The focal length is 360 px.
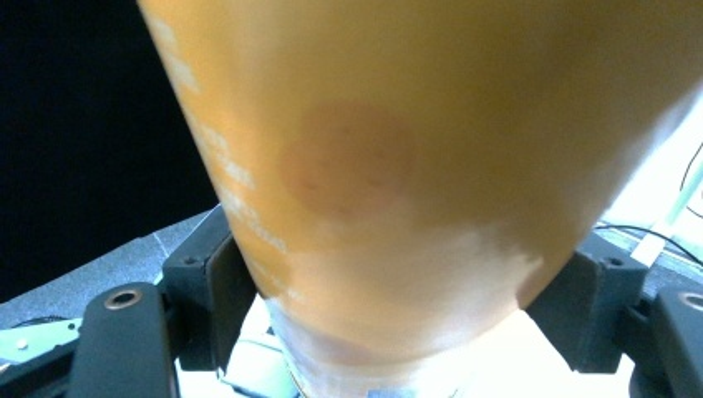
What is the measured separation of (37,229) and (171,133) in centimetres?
44.5

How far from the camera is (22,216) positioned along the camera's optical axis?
94.7 centimetres

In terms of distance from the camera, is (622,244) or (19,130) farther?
(622,244)

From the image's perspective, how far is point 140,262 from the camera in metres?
1.244

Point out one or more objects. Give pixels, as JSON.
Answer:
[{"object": "can", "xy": [430, 166]}]

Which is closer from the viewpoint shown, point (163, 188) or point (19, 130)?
point (19, 130)

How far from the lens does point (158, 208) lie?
1.226 m

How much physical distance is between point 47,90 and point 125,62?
19.1 centimetres

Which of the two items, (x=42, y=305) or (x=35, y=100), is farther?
(x=42, y=305)

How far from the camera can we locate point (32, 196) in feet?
3.098

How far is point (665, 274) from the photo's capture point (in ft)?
4.368

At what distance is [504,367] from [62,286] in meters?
1.337

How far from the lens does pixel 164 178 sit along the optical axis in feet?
3.920

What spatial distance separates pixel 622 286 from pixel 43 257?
1362mm

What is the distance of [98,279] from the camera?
3.889ft

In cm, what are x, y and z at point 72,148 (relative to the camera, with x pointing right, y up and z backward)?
(-75.0, 13.5, -96.2)

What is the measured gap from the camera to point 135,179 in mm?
1127

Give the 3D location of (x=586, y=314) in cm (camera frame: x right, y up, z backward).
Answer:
(4.6, -2.3, -7.1)
